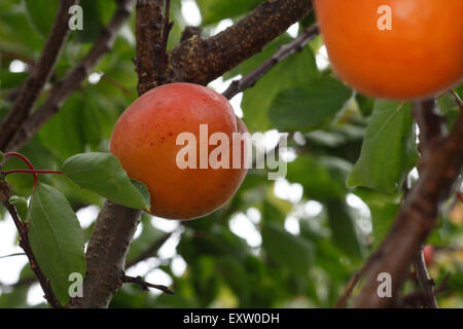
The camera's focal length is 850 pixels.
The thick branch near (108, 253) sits 325 mm from the camera.
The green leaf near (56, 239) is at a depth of 298 mm.
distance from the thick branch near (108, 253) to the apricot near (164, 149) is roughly 52 mm
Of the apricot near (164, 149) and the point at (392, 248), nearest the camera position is the point at (392, 248).
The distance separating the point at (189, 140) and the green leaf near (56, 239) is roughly 58 mm.
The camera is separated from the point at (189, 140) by 301 mm.
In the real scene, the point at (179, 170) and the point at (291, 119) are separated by 99 mm, point to point.
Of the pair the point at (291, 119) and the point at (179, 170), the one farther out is the point at (291, 119).
